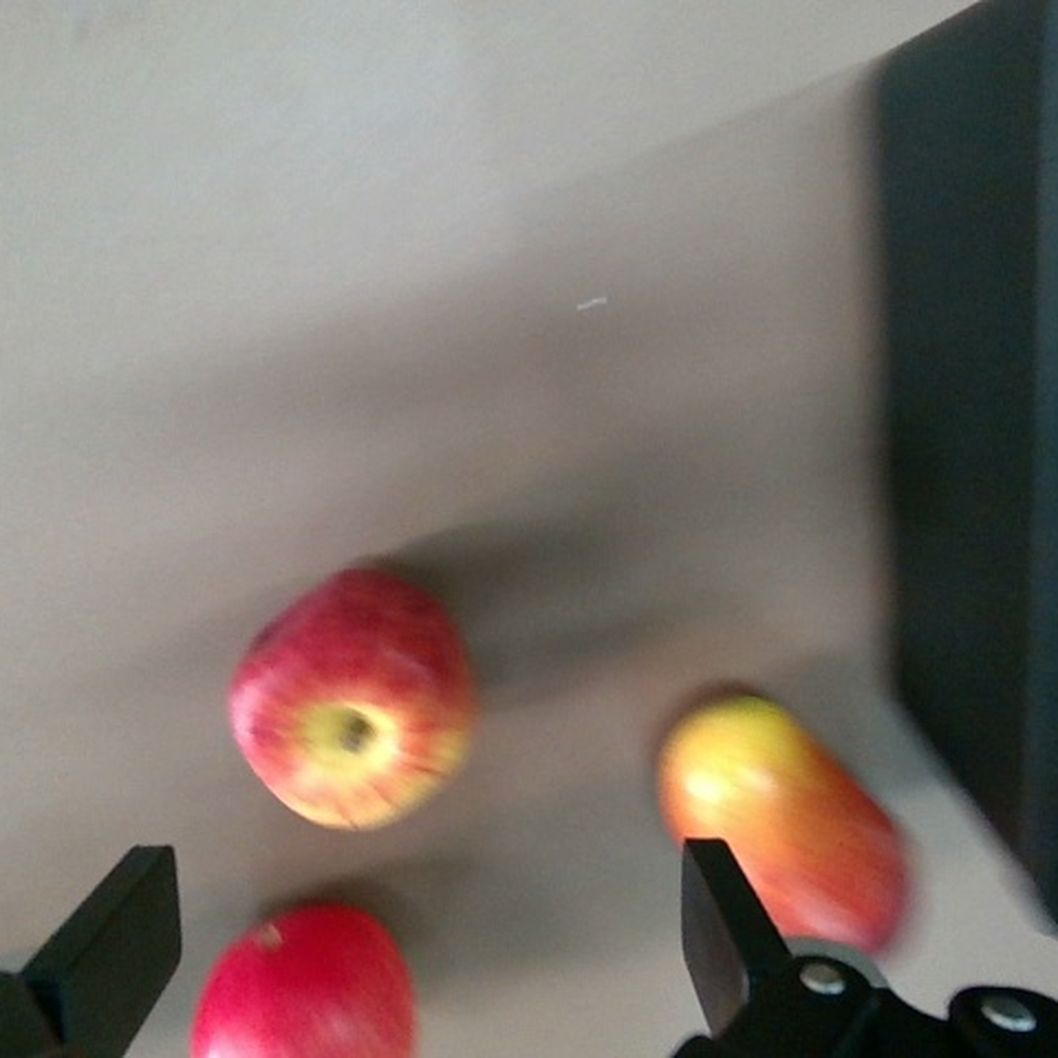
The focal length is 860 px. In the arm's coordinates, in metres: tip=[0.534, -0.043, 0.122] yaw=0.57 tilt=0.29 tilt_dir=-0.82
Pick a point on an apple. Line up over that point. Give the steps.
Apple: at (353, 704)
Where the gripper would land: (436, 616)
Gap right in the picture ≈ -0.023 m
Gap up in the picture ≈ -0.010 m
Picture right, in the arm's axes = (cos(yaw), sin(yaw)) = (cos(0.57), sin(0.57)) = (0.842, 0.540)
Picture up, in the arm's axes = (-sin(yaw), cos(yaw)) = (-0.540, 0.842)
Move = gap right * picture right + gap up * picture up = -0.023 * (0.842, 0.540) + (-0.010) * (-0.540, 0.842) = (-0.014, -0.021) m
Goal = tip + move = (0.534, -0.043) + (-0.014, -0.021) = (0.520, -0.064) m
Distance to move = sqrt((-0.014)^2 + (-0.021)^2) = 0.025 m
Lined up already (within 0.02 m)? 0.025 >= 0.02, so no
